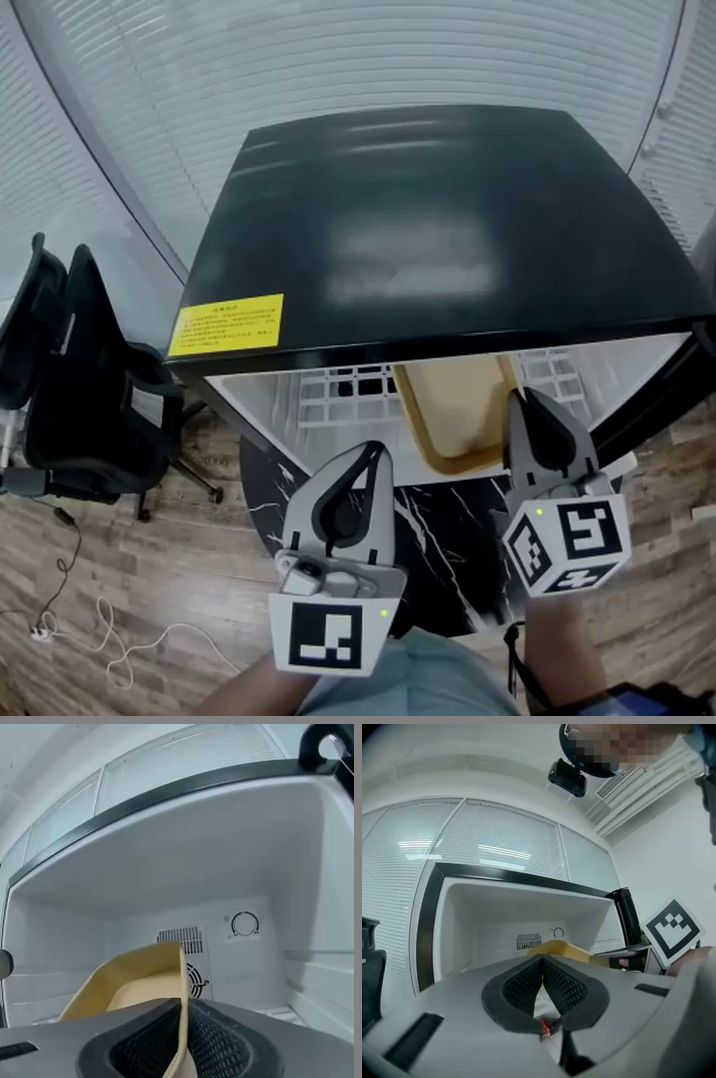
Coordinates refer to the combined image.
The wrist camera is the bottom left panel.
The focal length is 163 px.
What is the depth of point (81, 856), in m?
0.13
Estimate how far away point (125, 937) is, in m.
0.33
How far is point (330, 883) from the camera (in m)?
0.09
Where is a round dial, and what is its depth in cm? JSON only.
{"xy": [245, 926], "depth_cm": 26.3}
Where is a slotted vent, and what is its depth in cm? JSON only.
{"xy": [181, 936], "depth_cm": 29.8}
